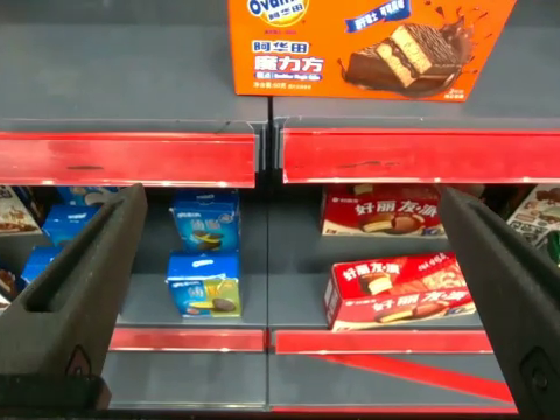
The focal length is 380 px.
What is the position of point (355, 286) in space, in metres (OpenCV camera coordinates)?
(0.106, 0.109, 0.544)

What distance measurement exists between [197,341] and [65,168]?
0.410 m

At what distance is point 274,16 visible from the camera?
0.260m

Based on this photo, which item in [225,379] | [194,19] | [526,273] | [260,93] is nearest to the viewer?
[526,273]

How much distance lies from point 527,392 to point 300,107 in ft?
0.819

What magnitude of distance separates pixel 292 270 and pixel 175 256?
0.727 feet

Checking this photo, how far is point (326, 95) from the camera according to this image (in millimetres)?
306

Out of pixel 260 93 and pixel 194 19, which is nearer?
pixel 260 93

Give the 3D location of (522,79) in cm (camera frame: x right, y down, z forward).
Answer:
(20.6, -11.1, 32.8)

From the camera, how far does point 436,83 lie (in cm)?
29.4

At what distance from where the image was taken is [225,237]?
625 millimetres

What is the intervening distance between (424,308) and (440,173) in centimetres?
34.7

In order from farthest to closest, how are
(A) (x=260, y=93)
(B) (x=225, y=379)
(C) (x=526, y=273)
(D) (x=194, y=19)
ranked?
(B) (x=225, y=379) → (D) (x=194, y=19) → (A) (x=260, y=93) → (C) (x=526, y=273)

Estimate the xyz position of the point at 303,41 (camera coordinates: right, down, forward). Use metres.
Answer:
(0.017, -0.122, 0.273)

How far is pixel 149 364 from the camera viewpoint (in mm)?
819

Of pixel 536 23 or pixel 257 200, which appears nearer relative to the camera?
pixel 536 23

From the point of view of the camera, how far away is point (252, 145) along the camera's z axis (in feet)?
0.957

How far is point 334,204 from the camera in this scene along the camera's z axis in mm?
659

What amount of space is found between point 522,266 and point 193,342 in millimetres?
596

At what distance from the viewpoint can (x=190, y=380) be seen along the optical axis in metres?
0.818

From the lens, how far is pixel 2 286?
0.567 metres

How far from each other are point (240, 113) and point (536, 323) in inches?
9.84

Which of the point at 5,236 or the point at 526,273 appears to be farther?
the point at 5,236
